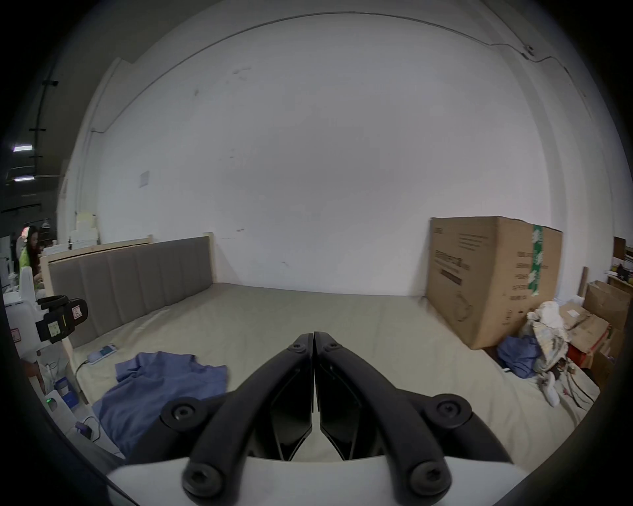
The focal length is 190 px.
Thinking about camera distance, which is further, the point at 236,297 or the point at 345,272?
the point at 345,272

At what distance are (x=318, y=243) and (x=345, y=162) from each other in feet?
1.744

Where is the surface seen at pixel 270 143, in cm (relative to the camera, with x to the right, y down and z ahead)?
(-31.5, -74.8, 110.9)

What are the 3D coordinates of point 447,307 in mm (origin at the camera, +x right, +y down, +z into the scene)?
(642, 264, 753)

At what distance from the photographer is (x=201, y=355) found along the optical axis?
496 millimetres

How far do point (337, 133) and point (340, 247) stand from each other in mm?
733

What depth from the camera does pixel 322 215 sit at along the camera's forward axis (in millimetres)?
1129

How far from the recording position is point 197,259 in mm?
1111

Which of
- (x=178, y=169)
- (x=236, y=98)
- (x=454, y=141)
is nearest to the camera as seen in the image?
(x=454, y=141)

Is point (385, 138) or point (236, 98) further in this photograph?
point (236, 98)

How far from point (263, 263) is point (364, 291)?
0.697 metres

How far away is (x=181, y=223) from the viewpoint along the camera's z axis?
1330 millimetres

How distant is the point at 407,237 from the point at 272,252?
86.8cm

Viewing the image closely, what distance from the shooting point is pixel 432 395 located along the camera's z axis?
341mm

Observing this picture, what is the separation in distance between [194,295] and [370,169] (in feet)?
4.529

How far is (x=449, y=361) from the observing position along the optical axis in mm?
458

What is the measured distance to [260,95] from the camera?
1.055 metres

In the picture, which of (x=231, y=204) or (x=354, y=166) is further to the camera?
(x=231, y=204)

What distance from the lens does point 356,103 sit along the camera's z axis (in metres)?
0.969

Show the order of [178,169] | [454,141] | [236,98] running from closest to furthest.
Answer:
[454,141]
[236,98]
[178,169]

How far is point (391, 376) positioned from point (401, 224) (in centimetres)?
86.3

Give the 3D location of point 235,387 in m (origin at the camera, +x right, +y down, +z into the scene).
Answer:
(-0.222, 0.365, 0.395)

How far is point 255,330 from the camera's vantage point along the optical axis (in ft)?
2.308
